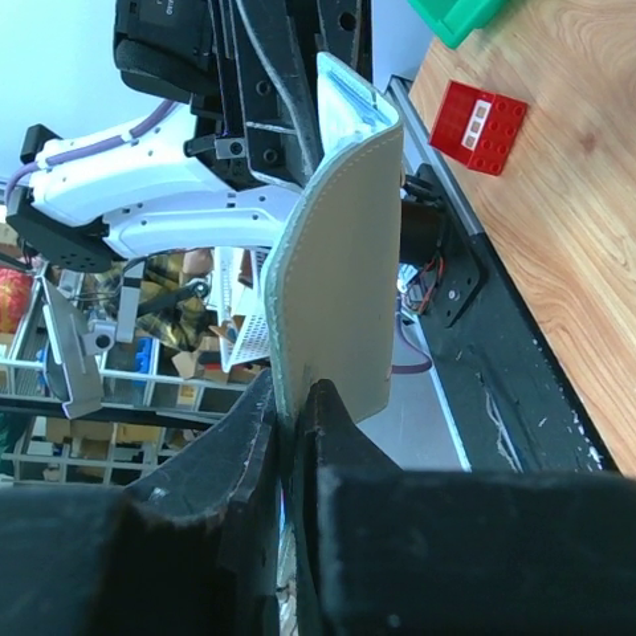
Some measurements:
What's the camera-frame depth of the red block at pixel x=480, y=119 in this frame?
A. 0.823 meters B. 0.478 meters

B

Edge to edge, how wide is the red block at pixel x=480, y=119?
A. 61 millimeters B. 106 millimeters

A

